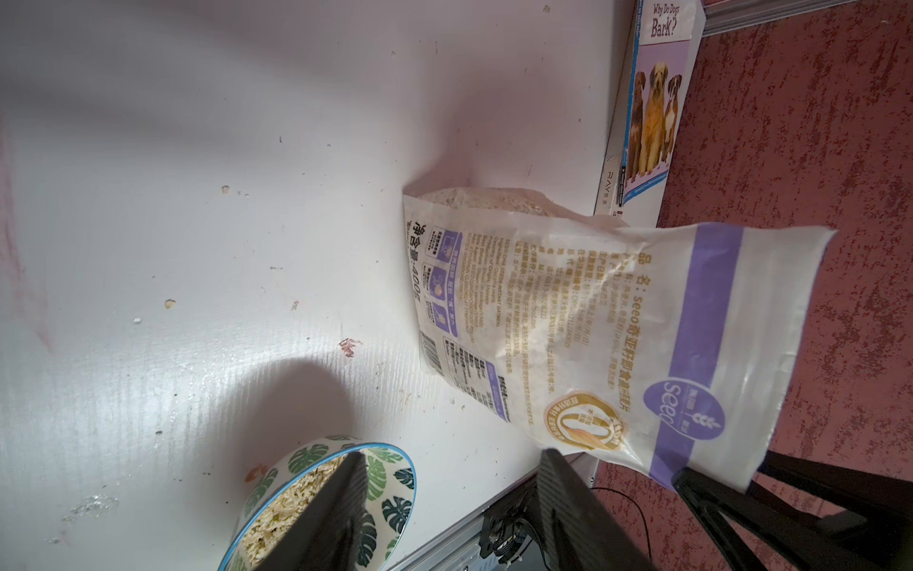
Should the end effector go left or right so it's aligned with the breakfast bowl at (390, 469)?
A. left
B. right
A. left
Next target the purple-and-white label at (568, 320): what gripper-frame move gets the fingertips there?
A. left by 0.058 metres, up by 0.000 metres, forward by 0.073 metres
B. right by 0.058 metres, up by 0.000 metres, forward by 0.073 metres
B. right by 0.058 metres, up by 0.000 metres, forward by 0.073 metres
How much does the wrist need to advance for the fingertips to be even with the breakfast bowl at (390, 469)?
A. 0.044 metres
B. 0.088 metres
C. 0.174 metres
B. 0.088 metres
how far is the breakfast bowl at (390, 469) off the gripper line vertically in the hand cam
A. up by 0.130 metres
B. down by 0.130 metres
B. down by 0.130 metres
